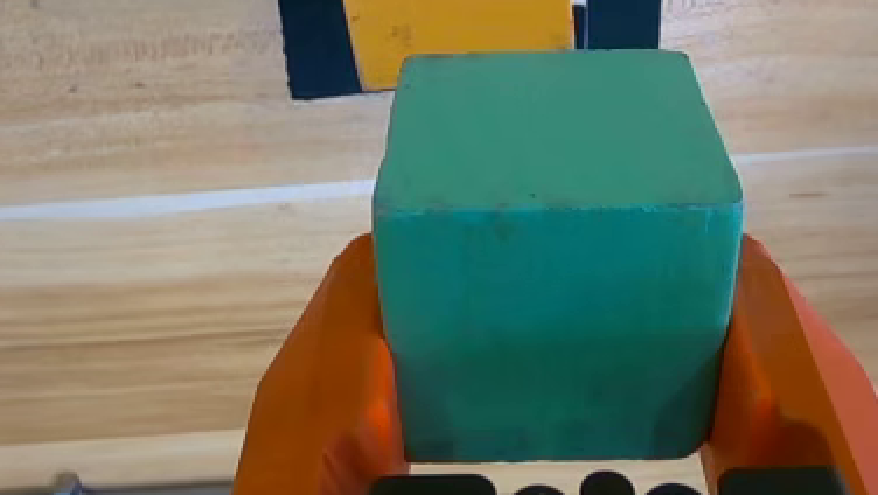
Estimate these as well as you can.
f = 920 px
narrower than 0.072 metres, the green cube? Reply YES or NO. YES
